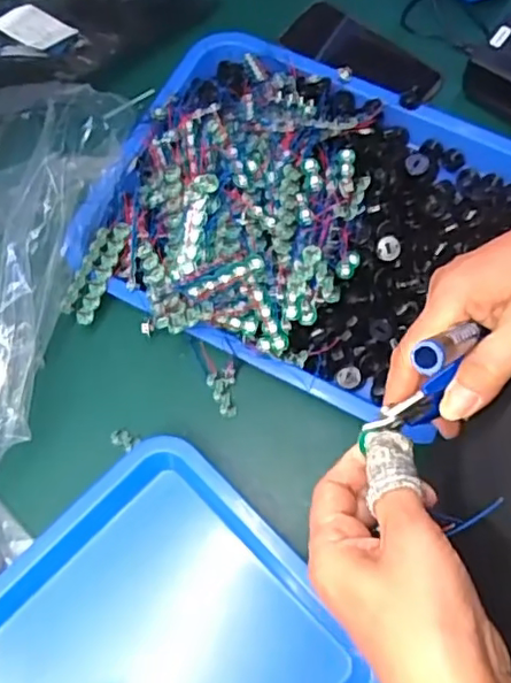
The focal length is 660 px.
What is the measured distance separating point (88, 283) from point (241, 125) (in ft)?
0.631

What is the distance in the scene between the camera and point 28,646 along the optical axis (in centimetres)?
53.0

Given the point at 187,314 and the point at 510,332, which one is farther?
the point at 187,314

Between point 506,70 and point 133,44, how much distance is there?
0.365m

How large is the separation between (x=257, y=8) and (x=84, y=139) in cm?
25.3

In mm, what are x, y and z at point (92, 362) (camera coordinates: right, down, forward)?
(-151, 20, 615)

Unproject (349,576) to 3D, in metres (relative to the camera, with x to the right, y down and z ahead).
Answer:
(0.040, 0.098, 0.277)

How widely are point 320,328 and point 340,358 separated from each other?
1.20 inches

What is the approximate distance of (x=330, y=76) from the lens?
634 millimetres

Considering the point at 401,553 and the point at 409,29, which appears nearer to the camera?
the point at 401,553

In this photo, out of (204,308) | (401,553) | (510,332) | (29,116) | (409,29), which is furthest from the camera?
(409,29)

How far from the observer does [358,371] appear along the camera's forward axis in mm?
557

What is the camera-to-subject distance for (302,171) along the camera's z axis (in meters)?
0.547

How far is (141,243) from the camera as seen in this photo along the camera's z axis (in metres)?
0.578

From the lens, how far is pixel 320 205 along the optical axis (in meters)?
0.544

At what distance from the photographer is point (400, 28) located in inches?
26.50

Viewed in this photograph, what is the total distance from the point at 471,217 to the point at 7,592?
49.6 cm

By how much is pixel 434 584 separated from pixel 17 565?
379 millimetres

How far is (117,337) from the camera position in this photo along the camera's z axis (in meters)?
0.615

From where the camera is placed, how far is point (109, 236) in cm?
58.1

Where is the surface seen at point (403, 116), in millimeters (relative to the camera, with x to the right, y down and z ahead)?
(142, -215, 627)

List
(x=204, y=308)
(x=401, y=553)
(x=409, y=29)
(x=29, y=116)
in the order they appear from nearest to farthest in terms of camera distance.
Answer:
(x=401, y=553), (x=204, y=308), (x=29, y=116), (x=409, y=29)
